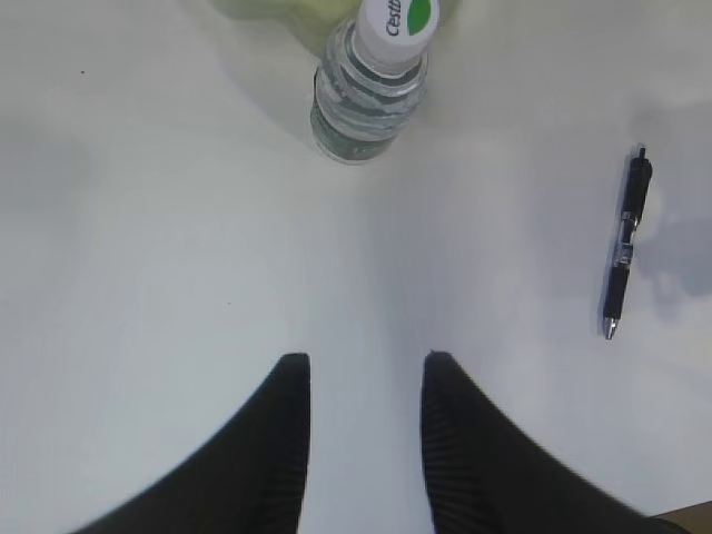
From the end effector fingertips to the bottle at [369, 78] it is 18 cm.
With the gripper as reference, the pen at [641, 169] sits to the right.
Depth-wise, along the approach, the pen at [641, 169] lies in front of the fingers by 31 cm.
